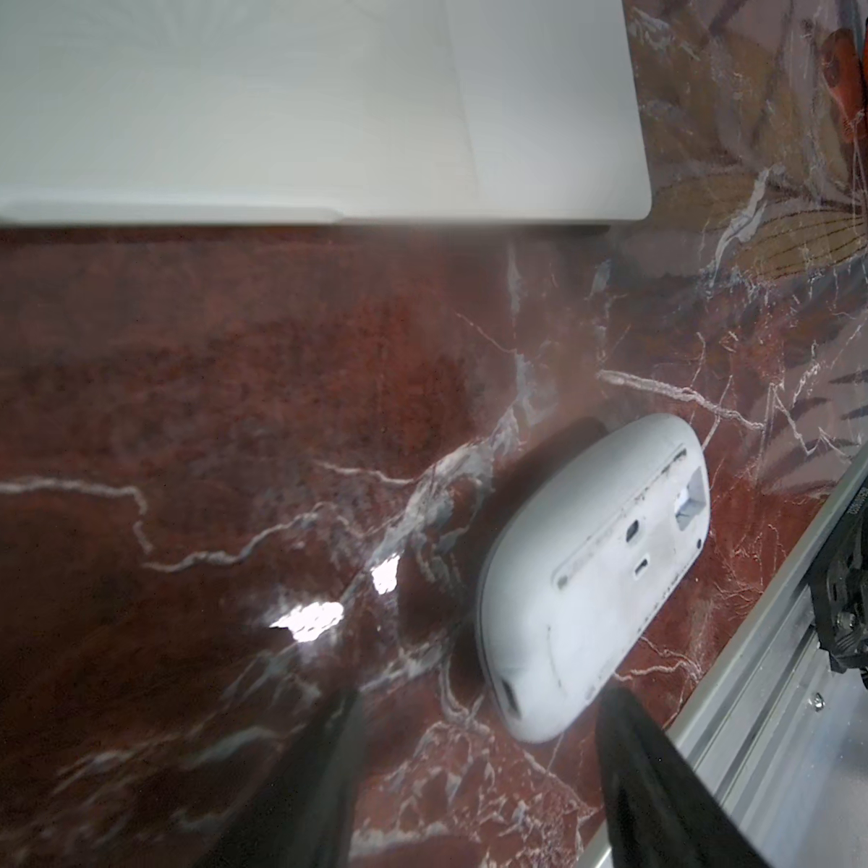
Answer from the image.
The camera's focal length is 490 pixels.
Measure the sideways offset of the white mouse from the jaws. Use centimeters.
right 3.0 cm
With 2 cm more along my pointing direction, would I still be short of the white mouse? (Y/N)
Y
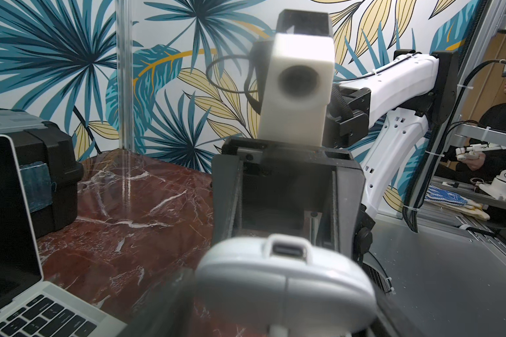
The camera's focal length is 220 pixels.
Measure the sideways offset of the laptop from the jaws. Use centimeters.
left 32.4 cm
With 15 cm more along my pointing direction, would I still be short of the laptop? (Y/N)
N
